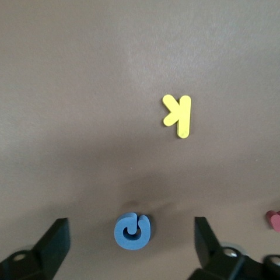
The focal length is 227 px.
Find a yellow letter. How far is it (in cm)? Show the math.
Pixel: (178, 114)
Opposite edges: (165, 116), (190, 116)
Size in pixels = 190 - 165 = 25 px
Real size ~ 2.0 cm
Distance from the camera = focal length * real size / size in pixels = 227 * 2.0 / 25 = 18.2 cm
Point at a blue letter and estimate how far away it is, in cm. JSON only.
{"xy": [132, 234], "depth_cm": 20.1}
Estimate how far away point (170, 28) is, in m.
0.174
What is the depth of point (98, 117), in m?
0.185
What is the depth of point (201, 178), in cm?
19.3
